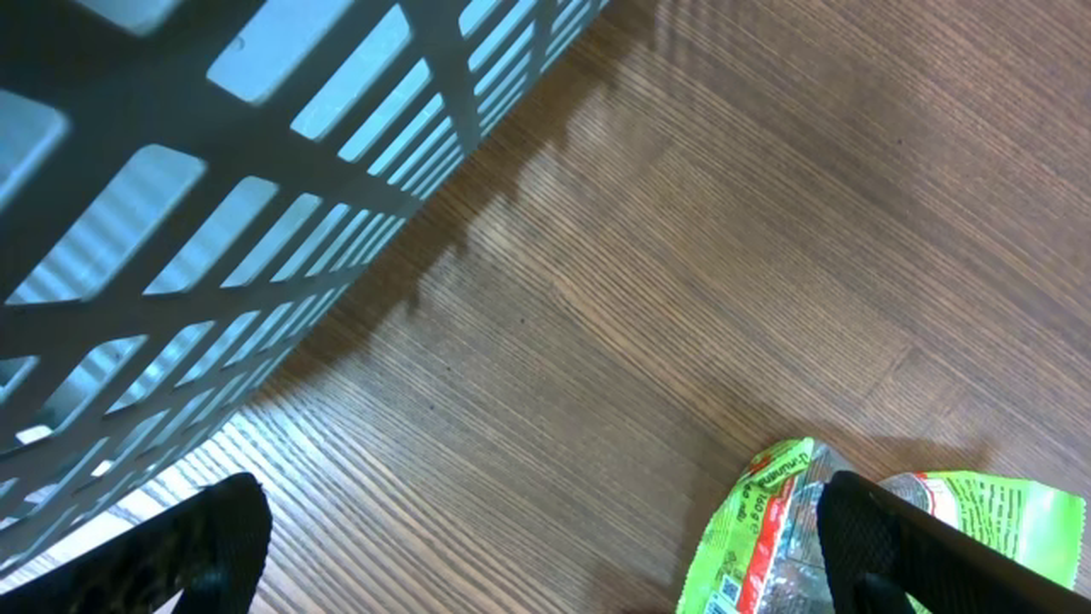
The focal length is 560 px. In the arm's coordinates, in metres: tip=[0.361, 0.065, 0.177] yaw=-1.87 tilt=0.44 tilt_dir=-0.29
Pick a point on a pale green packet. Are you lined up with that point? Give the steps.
Pale green packet: at (756, 573)
Going straight down, the gripper lands at: (546, 368)
Gap right in the picture: about 0.099 m
Gap up in the picture: about -0.092 m
Picture right, in the arm's axes = (cos(yaw), sin(yaw)) = (cos(-1.87), sin(-1.87)) = (-0.295, -0.956)
Picture up, in the arm's axes = (-sin(yaw), cos(yaw)) = (0.956, -0.295)
Move = gap right * picture right + gap up * picture up = 0.099 * (-0.295, -0.956) + (-0.092) * (0.956, -0.295) = (-0.117, -0.068) m
Goal = tip + move = (0.361, 0.065) + (-0.117, -0.068) = (0.244, -0.003) m
Length of the move = sqrt((-0.117)^2 + (-0.068)^2) = 0.135 m
Lined up (within 0.02 m)? 0.135 >= 0.02, so no
